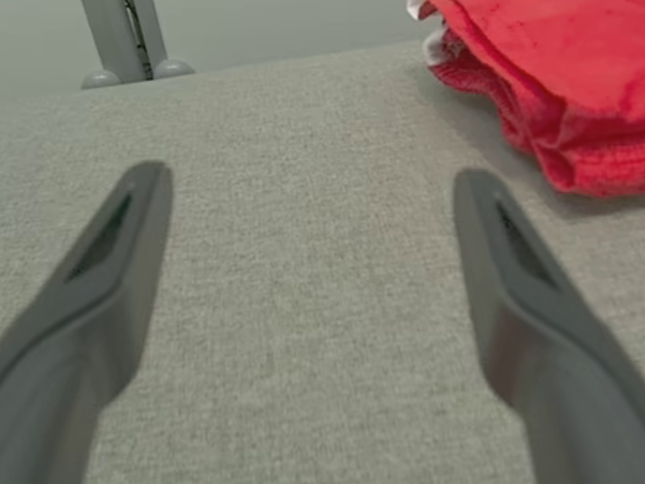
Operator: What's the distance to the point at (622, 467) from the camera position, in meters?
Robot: 0.068 meters
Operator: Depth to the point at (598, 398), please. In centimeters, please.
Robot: 7.4 centimeters
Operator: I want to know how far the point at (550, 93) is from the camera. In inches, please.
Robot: 9.4 inches
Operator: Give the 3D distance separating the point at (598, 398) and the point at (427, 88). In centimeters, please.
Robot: 27.8 centimeters
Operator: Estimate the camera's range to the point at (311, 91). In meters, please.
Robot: 0.351 meters
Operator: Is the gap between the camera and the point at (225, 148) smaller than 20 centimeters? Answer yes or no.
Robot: no
